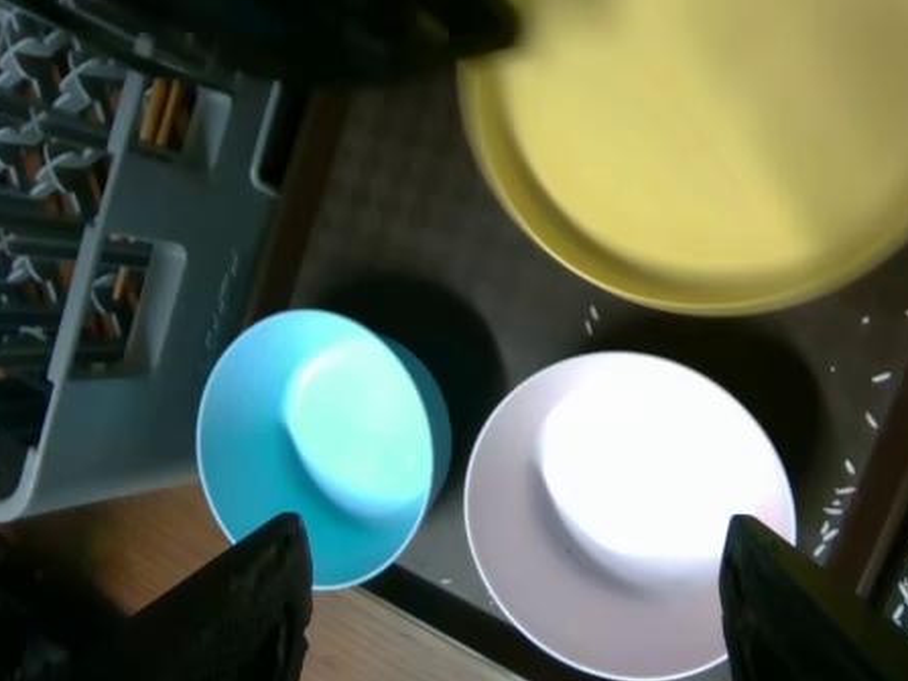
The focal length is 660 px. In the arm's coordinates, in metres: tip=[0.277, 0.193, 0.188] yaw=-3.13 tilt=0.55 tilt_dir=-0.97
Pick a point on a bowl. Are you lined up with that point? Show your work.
Bowl: at (624, 456)
Where the gripper would land: (654, 427)
Gap right in the picture ≈ -0.012 m
Gap up in the picture ≈ -0.013 m
Picture right, in the arm's axes = (cos(yaw), sin(yaw)) = (cos(-3.13), sin(-3.13)) = (-1.000, -0.012)
Picture up, in the arm's axes = (-sin(yaw), cos(yaw)) = (0.012, -1.000)
Move = gap right · picture right + gap up · picture up = -0.012 · (-1.000, -0.012) + (-0.013) · (0.012, -1.000) = (0.012, 0.013) m
Goal = tip + move = (0.277, 0.193) + (0.012, 0.013) = (0.289, 0.206) m
Distance to move = √(0.012² + 0.013²) = 0.018 m
Lined up (within 0.02 m)? 0.018 < 0.02, so yes
